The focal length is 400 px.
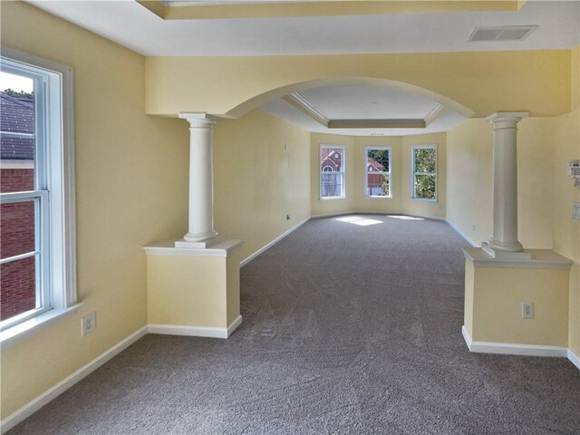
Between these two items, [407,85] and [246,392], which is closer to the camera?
[246,392]

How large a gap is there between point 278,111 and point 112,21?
4413 mm

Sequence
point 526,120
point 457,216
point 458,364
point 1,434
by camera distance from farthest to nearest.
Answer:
point 457,216
point 526,120
point 458,364
point 1,434

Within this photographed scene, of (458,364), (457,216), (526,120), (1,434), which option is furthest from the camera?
(457,216)

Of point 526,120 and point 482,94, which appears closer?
point 482,94

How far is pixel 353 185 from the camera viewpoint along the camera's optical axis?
40.0 feet

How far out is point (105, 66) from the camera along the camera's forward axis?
279 centimetres

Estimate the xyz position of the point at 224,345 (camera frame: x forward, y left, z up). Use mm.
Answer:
(3117, 516, -1007)

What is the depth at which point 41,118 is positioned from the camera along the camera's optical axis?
235 centimetres

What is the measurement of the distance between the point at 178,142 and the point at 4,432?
2494mm

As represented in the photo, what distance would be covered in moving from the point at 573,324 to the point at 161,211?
3.34 meters

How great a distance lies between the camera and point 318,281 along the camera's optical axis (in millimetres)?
4887

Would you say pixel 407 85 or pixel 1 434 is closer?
pixel 1 434

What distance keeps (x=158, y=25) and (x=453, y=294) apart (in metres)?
3.76

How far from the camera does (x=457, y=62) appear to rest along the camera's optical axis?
298 cm

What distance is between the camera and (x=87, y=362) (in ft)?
8.75

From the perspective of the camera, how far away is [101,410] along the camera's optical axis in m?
2.25

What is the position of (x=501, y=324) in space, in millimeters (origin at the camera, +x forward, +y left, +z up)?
(2988, -1594, -809)

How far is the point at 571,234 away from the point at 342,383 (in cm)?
196

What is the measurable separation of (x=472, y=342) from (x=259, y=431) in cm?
183

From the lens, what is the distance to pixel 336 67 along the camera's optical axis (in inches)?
121

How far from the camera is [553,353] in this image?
292 cm

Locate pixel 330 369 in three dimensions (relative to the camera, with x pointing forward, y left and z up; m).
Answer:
(2.73, -0.28, -1.04)
